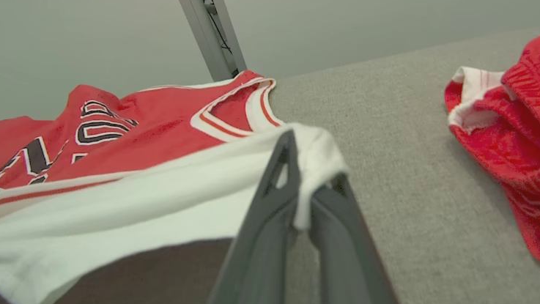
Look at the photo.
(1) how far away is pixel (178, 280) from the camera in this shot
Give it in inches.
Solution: Its depth is about 7.7 inches.
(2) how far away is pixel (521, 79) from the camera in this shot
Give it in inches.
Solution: Its depth is about 7.1 inches.
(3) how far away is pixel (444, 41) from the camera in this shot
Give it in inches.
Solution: Its depth is about 24.3 inches.
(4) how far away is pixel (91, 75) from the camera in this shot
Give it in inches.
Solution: Its depth is about 28.1 inches.
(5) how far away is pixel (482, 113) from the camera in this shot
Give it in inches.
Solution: Its depth is about 7.9 inches.
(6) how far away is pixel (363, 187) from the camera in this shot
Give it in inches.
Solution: Its depth is about 8.2 inches.
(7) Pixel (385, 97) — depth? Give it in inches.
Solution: Around 11.0 inches.
